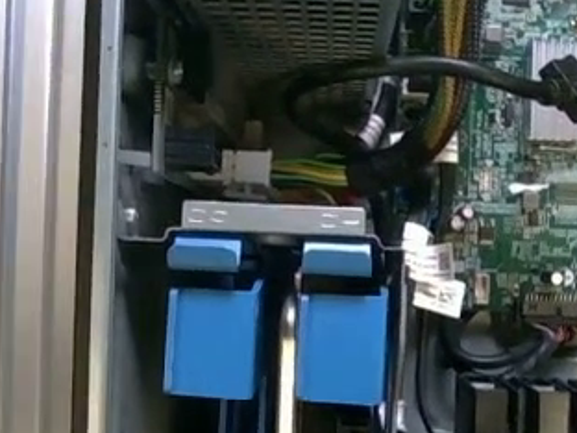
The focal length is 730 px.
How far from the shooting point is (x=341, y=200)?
26.6 centimetres

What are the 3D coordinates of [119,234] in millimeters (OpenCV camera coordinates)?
(-39, 4, 171)

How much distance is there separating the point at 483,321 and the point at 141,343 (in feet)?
0.580

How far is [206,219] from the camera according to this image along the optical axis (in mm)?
177

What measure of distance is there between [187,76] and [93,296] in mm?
72

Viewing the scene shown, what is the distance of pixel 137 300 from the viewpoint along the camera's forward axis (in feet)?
0.596

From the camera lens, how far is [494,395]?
232 mm

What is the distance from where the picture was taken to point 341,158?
0.821 ft

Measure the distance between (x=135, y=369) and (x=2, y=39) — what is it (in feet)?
0.738

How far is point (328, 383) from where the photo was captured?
17.4 centimetres

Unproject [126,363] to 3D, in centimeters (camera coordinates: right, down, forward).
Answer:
(-4.0, 3.6, 17.9)

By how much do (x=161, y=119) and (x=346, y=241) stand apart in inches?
2.33

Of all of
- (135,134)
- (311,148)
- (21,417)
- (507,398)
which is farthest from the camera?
(21,417)

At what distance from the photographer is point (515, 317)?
305mm

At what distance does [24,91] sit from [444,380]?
234 millimetres

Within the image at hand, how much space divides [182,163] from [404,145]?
0.083 metres

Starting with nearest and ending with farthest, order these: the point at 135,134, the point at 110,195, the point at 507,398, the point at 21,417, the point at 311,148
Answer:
the point at 110,195, the point at 135,134, the point at 507,398, the point at 311,148, the point at 21,417

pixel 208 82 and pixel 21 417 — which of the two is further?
pixel 21 417

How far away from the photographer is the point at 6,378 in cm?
34.2

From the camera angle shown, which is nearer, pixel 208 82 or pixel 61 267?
pixel 208 82

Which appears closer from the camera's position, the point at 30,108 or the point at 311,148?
the point at 311,148

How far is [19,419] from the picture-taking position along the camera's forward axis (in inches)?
13.39

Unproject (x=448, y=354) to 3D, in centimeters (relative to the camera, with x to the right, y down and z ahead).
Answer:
(6.7, 5.8, 30.0)
